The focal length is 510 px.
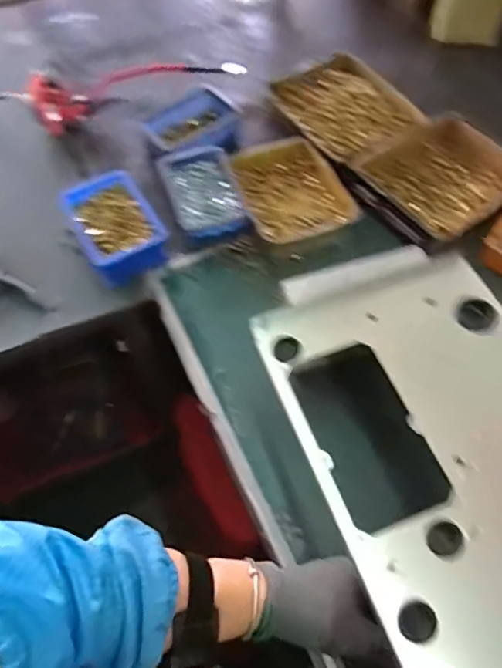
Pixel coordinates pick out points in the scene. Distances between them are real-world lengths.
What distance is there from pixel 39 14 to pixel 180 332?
0.845 meters

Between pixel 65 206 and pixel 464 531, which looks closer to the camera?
pixel 464 531

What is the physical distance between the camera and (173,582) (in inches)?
14.49

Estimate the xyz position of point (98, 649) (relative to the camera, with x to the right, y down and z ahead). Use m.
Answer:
(-0.096, 0.200, 0.324)

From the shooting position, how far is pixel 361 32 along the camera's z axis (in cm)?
113.8

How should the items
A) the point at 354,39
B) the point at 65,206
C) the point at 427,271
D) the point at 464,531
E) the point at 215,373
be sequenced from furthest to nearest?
the point at 354,39 > the point at 65,206 > the point at 215,373 > the point at 427,271 > the point at 464,531

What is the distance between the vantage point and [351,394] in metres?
0.608

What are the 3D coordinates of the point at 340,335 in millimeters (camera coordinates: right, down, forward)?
(89, 1, 510)

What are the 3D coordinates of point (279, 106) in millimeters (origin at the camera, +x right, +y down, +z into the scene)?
(46, -359, 808)

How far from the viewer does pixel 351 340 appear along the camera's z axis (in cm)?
50.7

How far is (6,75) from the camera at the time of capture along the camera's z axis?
1054 mm

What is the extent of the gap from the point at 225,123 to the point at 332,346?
45.1 cm

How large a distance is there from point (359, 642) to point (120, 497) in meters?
0.931

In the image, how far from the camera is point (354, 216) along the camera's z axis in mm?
693

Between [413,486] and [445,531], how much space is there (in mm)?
149

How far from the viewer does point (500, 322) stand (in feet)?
1.668

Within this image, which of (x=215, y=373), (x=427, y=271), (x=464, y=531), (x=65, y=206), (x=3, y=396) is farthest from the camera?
(x=3, y=396)

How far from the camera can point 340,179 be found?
0.737 meters

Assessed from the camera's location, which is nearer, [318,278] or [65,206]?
[318,278]

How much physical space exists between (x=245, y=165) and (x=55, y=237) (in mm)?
295

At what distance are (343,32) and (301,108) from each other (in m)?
0.483

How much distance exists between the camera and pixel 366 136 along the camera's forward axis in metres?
0.773

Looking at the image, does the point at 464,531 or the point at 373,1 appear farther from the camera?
the point at 373,1
